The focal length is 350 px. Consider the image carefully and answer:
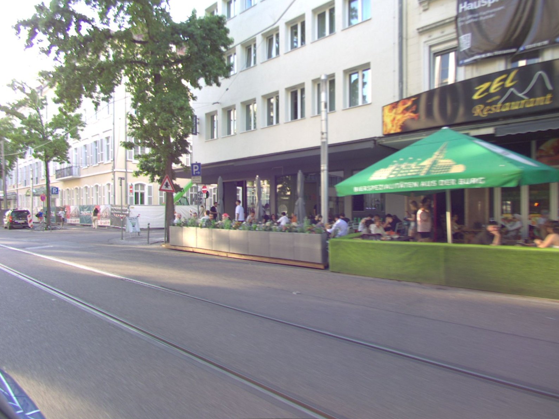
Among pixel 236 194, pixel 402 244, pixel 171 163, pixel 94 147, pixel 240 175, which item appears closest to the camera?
pixel 402 244

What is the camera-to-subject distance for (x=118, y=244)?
56.9 ft

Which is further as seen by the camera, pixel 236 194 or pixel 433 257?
pixel 236 194

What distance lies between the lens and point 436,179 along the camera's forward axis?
22.7 feet

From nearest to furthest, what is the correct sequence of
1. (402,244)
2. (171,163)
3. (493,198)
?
(402,244)
(493,198)
(171,163)

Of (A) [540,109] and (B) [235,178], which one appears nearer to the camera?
(A) [540,109]

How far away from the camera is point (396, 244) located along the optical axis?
7.74 m

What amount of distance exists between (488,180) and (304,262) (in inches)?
194

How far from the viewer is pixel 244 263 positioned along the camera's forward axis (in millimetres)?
10885

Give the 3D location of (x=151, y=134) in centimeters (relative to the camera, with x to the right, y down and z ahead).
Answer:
(-614, -352, 1685)

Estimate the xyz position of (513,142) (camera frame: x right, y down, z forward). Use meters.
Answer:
(7.28, -2.03, 10.83)

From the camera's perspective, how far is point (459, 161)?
6.96m

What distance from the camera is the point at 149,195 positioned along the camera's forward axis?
106 feet

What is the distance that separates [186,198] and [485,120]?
29687 millimetres

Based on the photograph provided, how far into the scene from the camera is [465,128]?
947 centimetres

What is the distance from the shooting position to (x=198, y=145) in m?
21.9

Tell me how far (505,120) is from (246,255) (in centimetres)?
802

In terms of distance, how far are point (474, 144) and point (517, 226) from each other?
4.55m

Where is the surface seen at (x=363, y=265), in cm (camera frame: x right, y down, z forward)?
(198, 128, 818)

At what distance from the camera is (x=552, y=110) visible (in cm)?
845

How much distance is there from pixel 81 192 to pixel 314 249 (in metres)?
33.4

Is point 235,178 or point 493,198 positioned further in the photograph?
point 235,178

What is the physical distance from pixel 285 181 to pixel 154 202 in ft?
61.5
